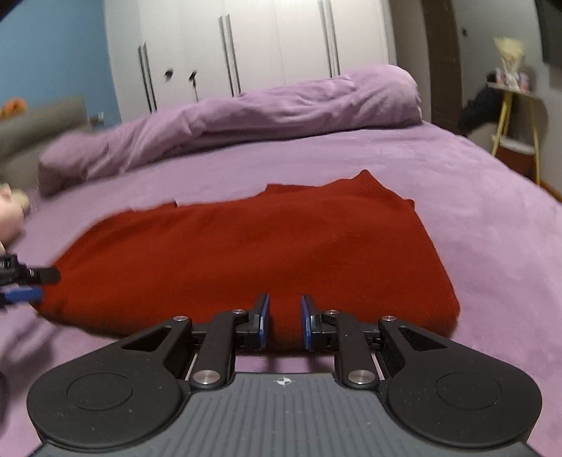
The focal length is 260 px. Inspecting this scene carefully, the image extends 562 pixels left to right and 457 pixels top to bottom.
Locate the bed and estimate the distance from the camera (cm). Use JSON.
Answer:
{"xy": [474, 218], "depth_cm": 25.0}

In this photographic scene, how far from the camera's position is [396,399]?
0.044 meters

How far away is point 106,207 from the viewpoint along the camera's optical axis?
20.78 inches

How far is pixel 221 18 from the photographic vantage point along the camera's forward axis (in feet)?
5.205

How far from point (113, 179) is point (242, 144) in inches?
19.17

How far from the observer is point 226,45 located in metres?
1.721

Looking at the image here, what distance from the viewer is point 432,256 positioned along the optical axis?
186mm

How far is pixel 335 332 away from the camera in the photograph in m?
0.087

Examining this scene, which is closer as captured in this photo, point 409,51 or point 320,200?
point 320,200

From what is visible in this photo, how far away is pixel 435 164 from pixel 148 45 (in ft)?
8.181

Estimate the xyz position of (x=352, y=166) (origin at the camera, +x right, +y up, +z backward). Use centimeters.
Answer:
(12.7, 11.0, -44.4)

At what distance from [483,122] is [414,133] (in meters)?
1.661

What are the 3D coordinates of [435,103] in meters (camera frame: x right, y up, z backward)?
(2.080, 1.719, -2.823)

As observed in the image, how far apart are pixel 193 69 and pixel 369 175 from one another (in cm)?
216.1

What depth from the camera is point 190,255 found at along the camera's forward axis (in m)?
0.244

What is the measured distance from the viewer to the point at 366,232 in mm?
224

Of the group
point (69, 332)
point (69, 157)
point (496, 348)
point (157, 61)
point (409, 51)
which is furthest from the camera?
point (409, 51)

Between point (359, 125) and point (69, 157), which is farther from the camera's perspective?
point (69, 157)
